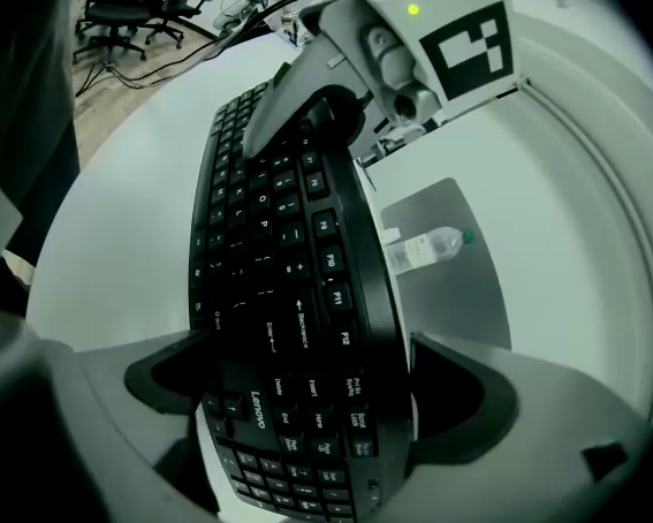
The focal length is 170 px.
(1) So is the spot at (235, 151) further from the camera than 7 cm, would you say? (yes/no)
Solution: yes
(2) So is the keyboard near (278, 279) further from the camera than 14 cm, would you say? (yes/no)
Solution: no
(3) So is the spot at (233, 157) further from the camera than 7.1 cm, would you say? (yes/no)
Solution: yes
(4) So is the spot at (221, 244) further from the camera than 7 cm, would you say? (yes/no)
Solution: yes
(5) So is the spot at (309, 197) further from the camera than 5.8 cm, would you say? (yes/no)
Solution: yes
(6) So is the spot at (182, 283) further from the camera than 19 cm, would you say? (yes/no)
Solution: no
